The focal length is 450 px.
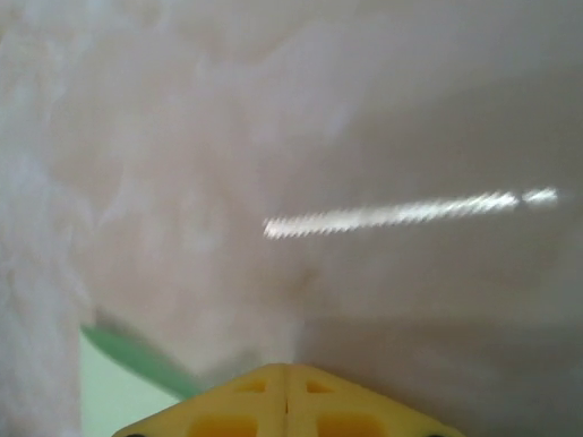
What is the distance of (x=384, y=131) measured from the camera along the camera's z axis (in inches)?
3.06

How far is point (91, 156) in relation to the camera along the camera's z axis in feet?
0.420

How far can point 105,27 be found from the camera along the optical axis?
116mm

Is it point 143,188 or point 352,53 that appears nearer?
point 352,53

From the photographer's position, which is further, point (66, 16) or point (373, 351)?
point (66, 16)

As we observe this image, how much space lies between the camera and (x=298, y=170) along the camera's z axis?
89 millimetres

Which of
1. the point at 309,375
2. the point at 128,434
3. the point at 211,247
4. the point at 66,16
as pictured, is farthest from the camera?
the point at 66,16

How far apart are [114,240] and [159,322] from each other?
0.027m

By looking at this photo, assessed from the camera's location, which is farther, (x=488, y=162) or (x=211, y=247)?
(x=211, y=247)

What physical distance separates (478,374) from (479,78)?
0.157ft

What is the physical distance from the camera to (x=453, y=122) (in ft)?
0.233

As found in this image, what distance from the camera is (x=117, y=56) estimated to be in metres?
0.115

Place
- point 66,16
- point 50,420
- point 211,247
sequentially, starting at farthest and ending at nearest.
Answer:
1. point 50,420
2. point 66,16
3. point 211,247

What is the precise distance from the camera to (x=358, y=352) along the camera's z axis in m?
0.086

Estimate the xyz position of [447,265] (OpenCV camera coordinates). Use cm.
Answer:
(2.6, 0.8, 7.4)

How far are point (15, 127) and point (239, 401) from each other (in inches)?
5.18

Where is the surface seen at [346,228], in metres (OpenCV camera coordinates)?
(0.010, 0.002, 0.084)

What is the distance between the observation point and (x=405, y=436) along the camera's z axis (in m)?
0.063

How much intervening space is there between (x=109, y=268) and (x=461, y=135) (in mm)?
104

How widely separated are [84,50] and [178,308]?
7.6cm

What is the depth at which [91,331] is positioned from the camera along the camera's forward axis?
0.462ft

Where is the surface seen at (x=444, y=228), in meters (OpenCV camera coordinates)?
(0.025, 0.002, 0.074)

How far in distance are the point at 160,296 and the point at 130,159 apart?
0.037 metres
